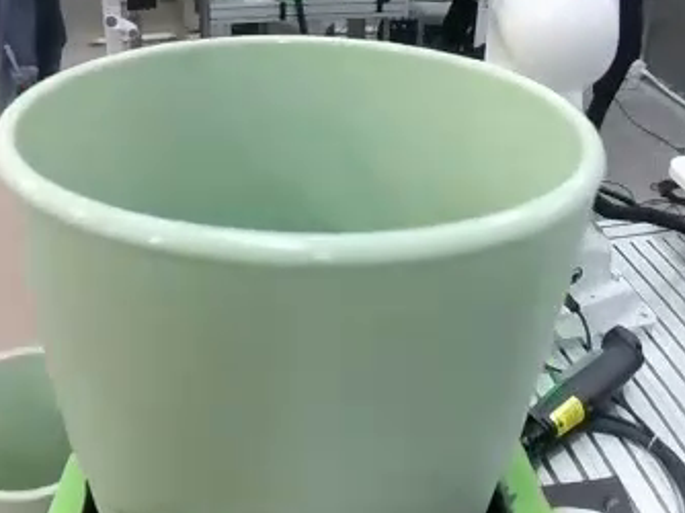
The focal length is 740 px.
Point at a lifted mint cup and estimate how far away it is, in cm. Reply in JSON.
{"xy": [298, 331], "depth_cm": 6.7}
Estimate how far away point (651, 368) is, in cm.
75.3
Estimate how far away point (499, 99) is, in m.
0.11
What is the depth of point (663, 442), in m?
0.65
